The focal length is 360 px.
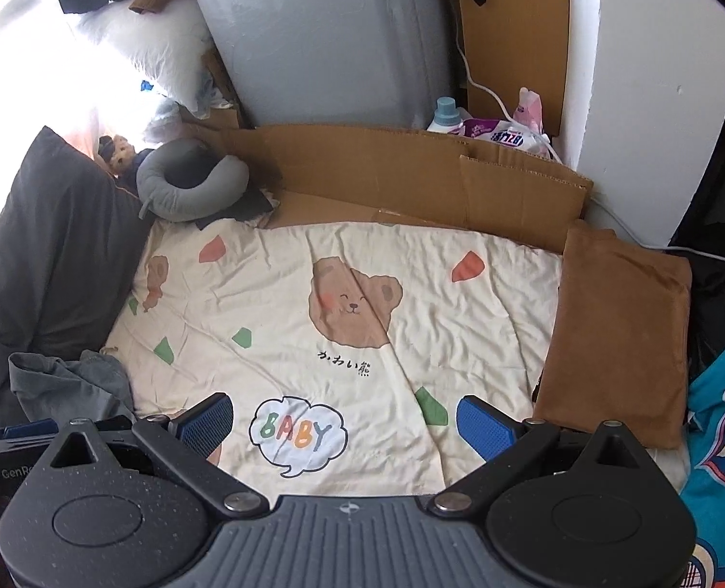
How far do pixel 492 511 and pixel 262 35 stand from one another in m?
0.820

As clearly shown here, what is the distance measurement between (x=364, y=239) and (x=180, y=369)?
1.557 ft

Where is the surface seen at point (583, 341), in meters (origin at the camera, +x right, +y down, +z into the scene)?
(0.332, 0.066, 0.459)

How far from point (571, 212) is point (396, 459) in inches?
19.70

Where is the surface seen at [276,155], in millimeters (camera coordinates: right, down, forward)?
(-216, -354, 841)

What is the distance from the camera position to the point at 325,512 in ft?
0.174

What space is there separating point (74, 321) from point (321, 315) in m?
0.623

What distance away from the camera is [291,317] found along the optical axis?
68.0 cm

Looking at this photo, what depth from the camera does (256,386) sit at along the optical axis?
0.611 metres

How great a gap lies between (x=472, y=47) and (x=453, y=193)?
15.38 inches

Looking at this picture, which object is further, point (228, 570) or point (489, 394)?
point (489, 394)

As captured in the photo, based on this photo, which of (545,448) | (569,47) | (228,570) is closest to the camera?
(228,570)

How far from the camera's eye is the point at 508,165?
20.93 inches

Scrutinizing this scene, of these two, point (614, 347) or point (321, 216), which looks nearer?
point (614, 347)

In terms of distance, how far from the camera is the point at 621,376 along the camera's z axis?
1.382ft

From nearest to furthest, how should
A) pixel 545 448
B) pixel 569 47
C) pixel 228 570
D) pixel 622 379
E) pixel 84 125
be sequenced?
pixel 228 570
pixel 545 448
pixel 622 379
pixel 569 47
pixel 84 125

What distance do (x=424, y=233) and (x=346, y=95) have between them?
33.6 centimetres

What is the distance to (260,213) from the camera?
2.886ft

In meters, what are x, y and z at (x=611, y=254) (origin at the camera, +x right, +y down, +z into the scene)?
(0.414, -0.072, 0.489)

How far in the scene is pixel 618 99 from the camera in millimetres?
369

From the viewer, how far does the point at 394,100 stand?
64.2cm

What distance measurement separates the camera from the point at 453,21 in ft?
2.166

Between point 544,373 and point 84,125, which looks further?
point 84,125
